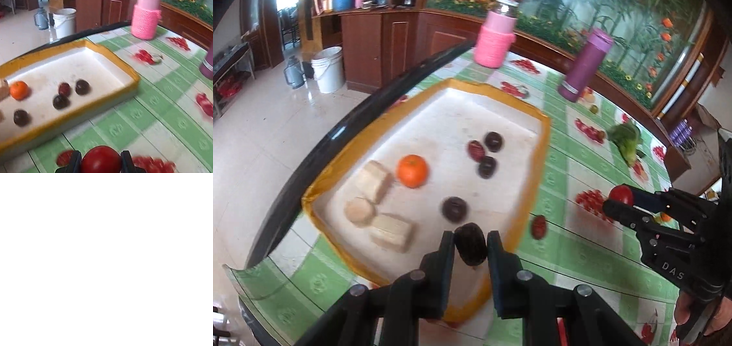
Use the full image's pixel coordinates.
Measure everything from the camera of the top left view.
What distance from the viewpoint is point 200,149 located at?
0.705 ft

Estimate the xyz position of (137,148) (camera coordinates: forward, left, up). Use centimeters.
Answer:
(21.0, -4.7, -9.0)

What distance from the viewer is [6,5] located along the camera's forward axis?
10.243 ft

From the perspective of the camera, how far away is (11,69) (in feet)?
0.933

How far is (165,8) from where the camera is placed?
1.064 meters

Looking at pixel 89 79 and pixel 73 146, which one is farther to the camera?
pixel 89 79

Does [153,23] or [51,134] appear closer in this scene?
[51,134]

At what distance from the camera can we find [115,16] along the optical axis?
1.405m

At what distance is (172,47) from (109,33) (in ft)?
0.665

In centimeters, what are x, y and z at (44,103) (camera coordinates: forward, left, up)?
(25.3, 10.7, -2.7)

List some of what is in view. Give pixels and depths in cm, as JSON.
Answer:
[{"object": "red tomato", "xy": [100, 165], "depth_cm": 9.2}]

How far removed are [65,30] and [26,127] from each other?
1.831 m

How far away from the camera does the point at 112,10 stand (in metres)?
1.359

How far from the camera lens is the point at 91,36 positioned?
0.435 metres

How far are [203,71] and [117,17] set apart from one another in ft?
4.003

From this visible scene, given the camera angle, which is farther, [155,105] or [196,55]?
[196,55]

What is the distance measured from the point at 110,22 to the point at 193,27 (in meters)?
0.789

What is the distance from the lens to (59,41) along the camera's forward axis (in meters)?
0.393
